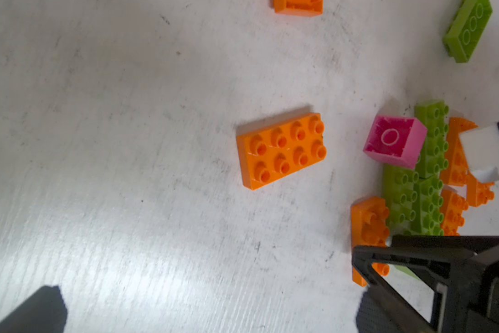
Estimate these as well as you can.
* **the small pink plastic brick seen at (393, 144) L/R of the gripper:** Right.
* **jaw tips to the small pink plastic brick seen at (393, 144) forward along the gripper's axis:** 0.14 meters.
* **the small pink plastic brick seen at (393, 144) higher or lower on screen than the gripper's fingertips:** Higher.
